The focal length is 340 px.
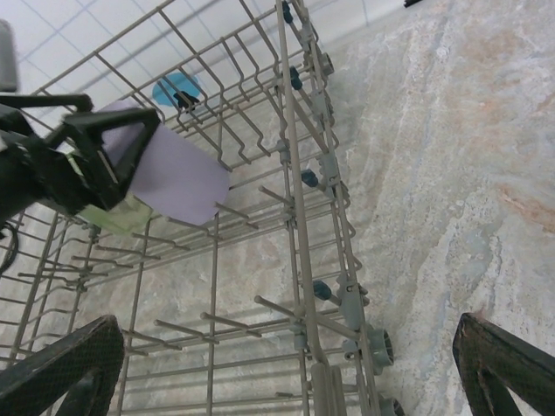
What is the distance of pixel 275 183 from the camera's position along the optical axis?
0.403m

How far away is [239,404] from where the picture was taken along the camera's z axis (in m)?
0.301

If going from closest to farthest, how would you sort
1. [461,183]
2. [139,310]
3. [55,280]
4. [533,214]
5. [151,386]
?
[533,214]
[461,183]
[151,386]
[139,310]
[55,280]

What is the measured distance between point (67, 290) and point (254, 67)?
44.1cm

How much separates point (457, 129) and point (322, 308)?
0.696 feet

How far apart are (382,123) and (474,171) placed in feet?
0.362

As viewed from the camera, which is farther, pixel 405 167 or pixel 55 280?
pixel 55 280

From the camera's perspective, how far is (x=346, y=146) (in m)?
0.378

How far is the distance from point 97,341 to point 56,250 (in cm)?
55.9

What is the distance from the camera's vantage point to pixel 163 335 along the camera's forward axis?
38.4cm

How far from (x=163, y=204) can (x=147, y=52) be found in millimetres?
305

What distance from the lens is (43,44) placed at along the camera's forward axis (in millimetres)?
497

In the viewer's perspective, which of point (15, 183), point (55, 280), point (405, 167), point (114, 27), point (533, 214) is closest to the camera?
point (15, 183)

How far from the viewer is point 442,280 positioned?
0.270 meters

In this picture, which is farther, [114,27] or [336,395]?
[114,27]

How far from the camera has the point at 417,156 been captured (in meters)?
0.330

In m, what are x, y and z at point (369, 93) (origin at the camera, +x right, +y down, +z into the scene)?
(0.107, -0.133, 0.397)

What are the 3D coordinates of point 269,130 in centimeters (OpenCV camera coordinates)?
(-1.0, -10.2, 45.2)

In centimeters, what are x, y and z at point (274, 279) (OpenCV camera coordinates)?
(-0.3, 7.2, 34.6)

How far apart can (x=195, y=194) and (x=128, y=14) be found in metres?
0.304

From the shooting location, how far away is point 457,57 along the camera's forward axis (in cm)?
36.0

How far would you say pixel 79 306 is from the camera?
0.480 metres

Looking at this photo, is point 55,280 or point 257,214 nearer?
point 257,214
